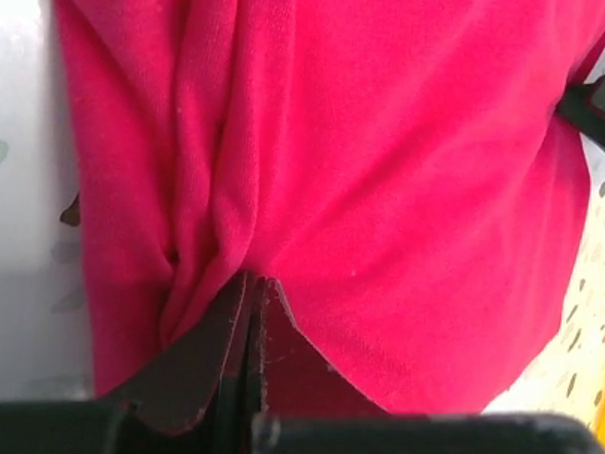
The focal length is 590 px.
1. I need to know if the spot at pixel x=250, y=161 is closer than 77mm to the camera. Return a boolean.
False
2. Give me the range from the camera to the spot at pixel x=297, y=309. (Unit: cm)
The camera sees the spot at pixel x=297, y=309 at a depth of 15.2cm.
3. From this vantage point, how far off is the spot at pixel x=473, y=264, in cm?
The estimated depth of the spot at pixel x=473, y=264 from the camera is 20.1cm.
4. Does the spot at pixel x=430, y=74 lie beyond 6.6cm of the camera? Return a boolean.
True
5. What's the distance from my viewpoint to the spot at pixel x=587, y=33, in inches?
In this image, the depth of the spot at pixel x=587, y=33 is roughly 8.7in.
